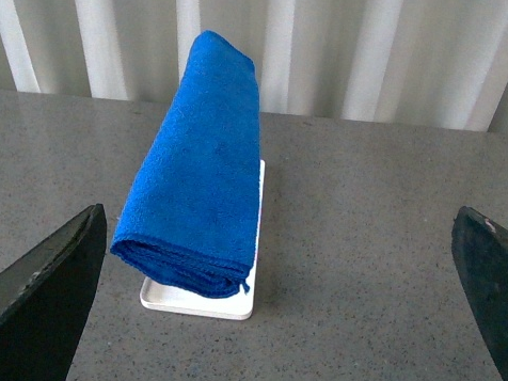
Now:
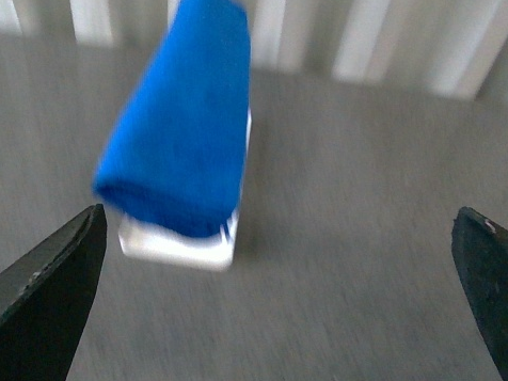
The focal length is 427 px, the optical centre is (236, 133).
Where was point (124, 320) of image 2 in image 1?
[146, 377]
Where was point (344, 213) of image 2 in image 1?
[364, 256]
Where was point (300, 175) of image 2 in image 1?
[316, 219]
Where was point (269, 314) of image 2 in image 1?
[293, 365]
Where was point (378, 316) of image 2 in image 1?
[407, 363]
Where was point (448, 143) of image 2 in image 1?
[465, 178]
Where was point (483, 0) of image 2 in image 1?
[485, 35]
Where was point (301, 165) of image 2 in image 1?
[317, 209]
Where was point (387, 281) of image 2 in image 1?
[414, 324]
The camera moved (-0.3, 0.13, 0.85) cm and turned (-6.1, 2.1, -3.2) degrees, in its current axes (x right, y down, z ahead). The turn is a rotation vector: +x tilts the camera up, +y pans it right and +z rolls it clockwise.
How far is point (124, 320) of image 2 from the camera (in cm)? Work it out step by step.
In image 1: (146, 377)
Lens distortion: small
With the camera's turn undone = (146, 377) rotated by (6.1, -2.1, 3.2) degrees = (123, 316)
Shift in y = 316 - 320 = -4 px, too small to triangulate
Depth ≈ 33.2 cm
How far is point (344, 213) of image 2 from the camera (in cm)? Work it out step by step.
In image 1: (364, 256)
Lens distortion: small
With the camera's turn undone = (364, 256) rotated by (6.1, -2.1, 3.2) degrees = (339, 213)
Shift in x = 339 - 344 = -5 px, too small to triangulate
Depth ≈ 44.5 cm
